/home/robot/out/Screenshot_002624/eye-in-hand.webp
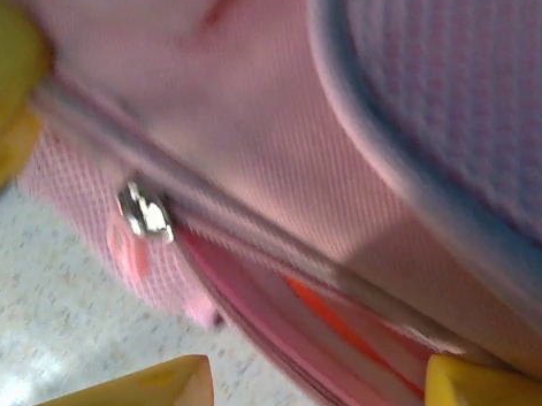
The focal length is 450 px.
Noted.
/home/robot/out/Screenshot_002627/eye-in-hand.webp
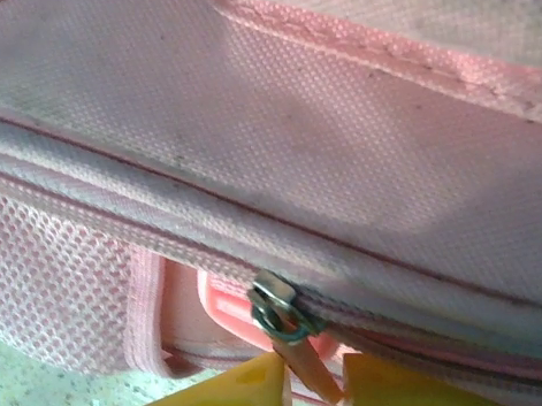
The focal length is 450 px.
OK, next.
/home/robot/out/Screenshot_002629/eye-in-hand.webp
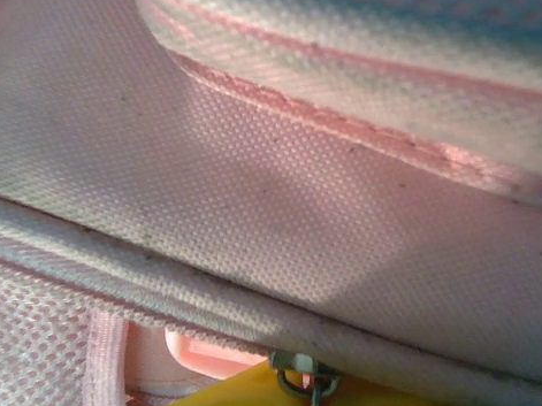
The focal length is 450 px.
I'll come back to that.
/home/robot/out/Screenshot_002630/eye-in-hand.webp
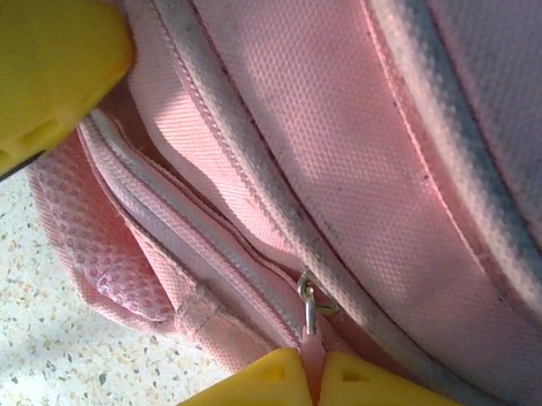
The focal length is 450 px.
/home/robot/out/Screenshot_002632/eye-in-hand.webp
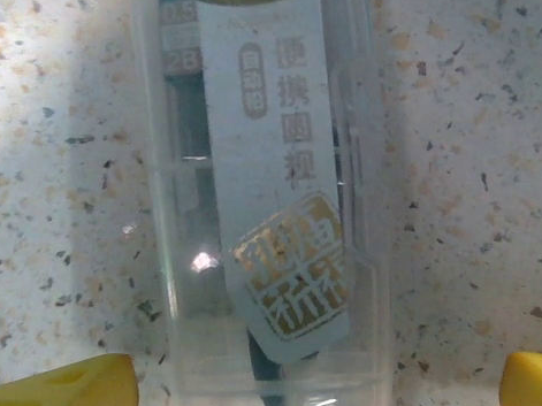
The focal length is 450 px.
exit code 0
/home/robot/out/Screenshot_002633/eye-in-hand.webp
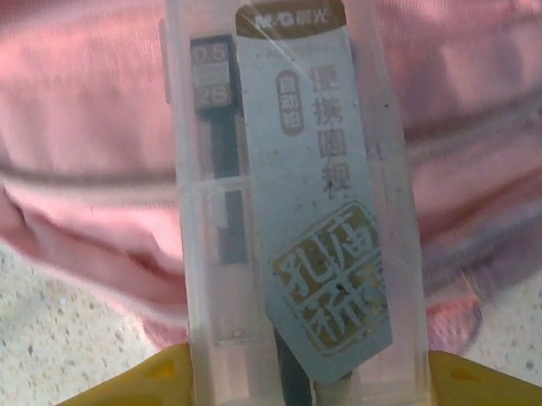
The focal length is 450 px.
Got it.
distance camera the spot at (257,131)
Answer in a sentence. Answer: The depth of the spot at (257,131) is 90 millimetres.
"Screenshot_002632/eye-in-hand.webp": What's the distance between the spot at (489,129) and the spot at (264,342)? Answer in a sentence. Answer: The vector from the spot at (489,129) to the spot at (264,342) has a length of 62 millimetres.
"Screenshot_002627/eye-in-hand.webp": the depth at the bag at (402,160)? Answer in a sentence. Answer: Judging by eye, the bag at (402,160) is 67 millimetres from the camera.
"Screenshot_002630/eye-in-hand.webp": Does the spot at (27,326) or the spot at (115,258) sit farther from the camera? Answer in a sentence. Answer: Comparing the spot at (27,326) with the spot at (115,258), the object at greater depth is the spot at (27,326).
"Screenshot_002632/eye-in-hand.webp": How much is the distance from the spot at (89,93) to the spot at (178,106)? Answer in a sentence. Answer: The distance separating the spot at (89,93) and the spot at (178,106) is roughly 22 millimetres.
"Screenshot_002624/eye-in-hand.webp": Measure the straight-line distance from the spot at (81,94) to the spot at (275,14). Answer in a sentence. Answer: Taking depth into account, the spot at (81,94) and the spot at (275,14) are 45 millimetres apart.
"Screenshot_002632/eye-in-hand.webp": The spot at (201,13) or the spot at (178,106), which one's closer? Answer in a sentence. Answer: Of the spot at (201,13) and the spot at (178,106), the one nearer the lens is the spot at (201,13).
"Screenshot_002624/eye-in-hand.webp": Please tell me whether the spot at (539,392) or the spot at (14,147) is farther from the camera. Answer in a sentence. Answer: Given the spot at (539,392) and the spot at (14,147), the farther one from the lens is the spot at (14,147).
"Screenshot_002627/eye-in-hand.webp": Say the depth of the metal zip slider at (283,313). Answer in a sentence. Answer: The distance between the lens and the metal zip slider at (283,313) is 71 millimetres.
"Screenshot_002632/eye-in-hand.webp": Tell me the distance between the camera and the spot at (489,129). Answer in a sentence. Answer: The spot at (489,129) has a depth from the camera of 90 millimetres.
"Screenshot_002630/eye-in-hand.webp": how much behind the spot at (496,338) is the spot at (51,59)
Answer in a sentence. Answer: Along the optical axis, the spot at (51,59) is offset behind the spot at (496,338) by 30 millimetres.
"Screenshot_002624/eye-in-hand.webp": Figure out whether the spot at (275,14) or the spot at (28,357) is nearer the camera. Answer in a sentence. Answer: Between the spot at (28,357) and the spot at (275,14), the lens is nearest to the spot at (275,14).
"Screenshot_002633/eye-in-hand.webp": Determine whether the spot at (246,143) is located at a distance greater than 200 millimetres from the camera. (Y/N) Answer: N.
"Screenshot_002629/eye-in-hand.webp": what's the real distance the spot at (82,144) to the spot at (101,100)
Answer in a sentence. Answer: Measured in 3D, the distance from the spot at (82,144) to the spot at (101,100) is 7 millimetres.
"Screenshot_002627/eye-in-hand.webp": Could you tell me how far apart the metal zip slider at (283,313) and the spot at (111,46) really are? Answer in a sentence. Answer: The real-world distance between the metal zip slider at (283,313) and the spot at (111,46) is approximately 54 millimetres.
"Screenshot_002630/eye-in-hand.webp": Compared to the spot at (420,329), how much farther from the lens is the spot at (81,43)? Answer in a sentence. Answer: The range offset of the spot at (81,43) beyond the spot at (420,329) is 27 millimetres.
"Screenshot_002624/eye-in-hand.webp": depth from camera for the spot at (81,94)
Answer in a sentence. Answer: The distance between the lens and the spot at (81,94) is 96 millimetres.
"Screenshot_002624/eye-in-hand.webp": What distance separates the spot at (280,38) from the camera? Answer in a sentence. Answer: The camera depth at the spot at (280,38) is 77 millimetres.
